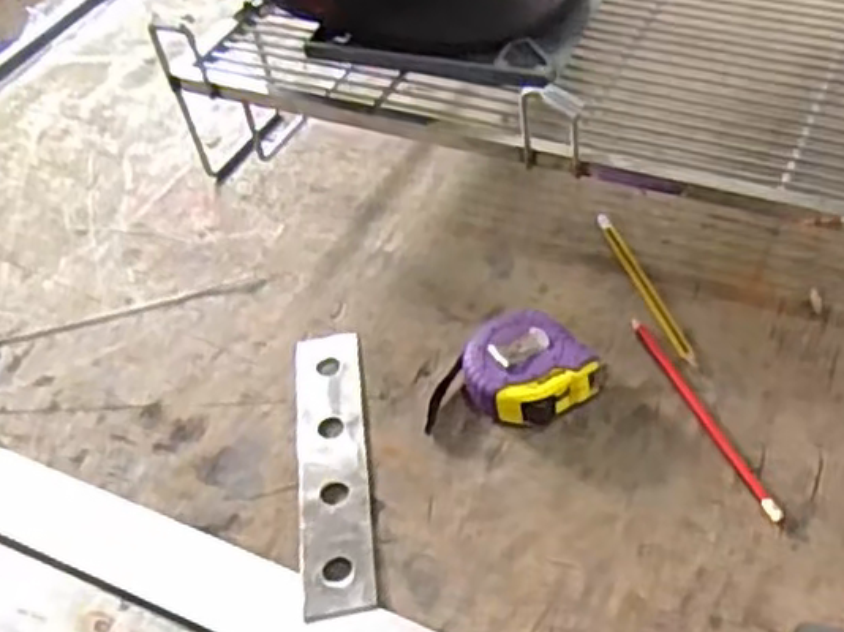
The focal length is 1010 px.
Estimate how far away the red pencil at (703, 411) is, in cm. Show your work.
Edge pixels: (633, 319), (783, 526)
Physical size parallel to the image plane: about 15.3 cm
Size in pixels = sqrt((783 - 633)^2 + (526 - 319)^2) = 256 px
Depth = focal length * physical size / size in pixels = 1010 * 15.3 / 256 = 60.4 cm
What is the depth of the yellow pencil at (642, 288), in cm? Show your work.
Edge pixels: (597, 214), (695, 367)
Physical size parallel to the image plane: about 12.3 cm
Size in pixels = sqrt((695 - 597)^2 + (367 - 214)^2) = 182 px
Depth = focal length * physical size / size in pixels = 1010 * 12.3 / 182 = 68.3 cm
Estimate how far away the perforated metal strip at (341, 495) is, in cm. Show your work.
Edge pixels: (325, 336), (341, 615)
Physical size parallel to the image plane: about 16.7 cm
Size in pixels = sqrt((341 - 325)^2 + (615 - 336)^2) = 279 px
Depth = focal length * physical size / size in pixels = 1010 * 16.7 / 279 = 60.5 cm
